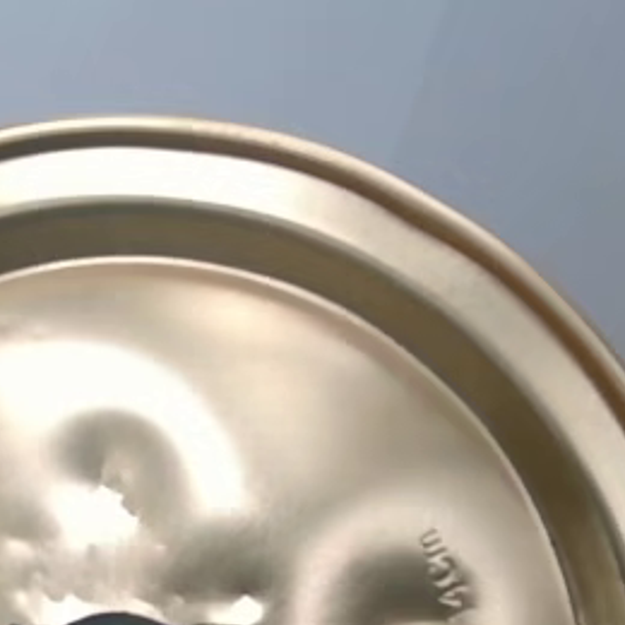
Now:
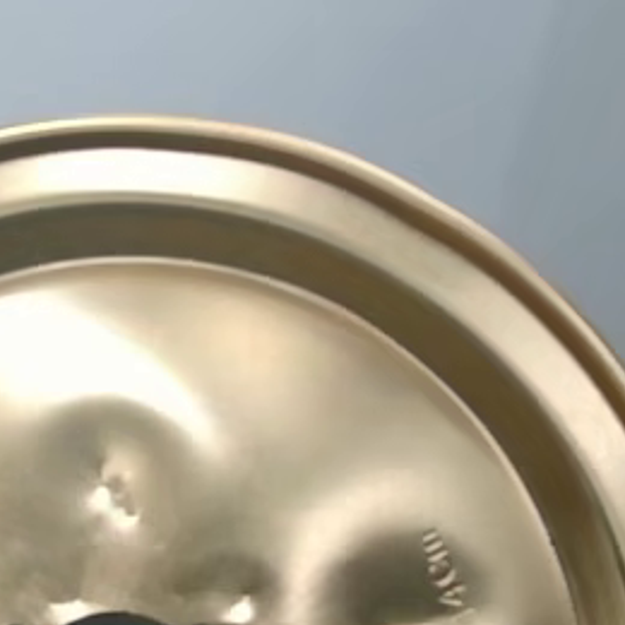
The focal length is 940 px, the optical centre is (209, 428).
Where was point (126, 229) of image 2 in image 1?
moved
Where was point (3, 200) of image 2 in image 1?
moved
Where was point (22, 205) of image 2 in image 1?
moved
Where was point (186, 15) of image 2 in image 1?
out of view
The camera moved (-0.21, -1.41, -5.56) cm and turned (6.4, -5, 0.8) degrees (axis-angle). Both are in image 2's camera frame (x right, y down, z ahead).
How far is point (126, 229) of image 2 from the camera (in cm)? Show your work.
Match in image 1: it moved, so can't triangulate
Estimated depth ≈ 14.9 cm
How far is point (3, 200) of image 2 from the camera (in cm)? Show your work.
Match in image 1: it moved, so can't triangulate
Estimated depth ≈ 14.6 cm
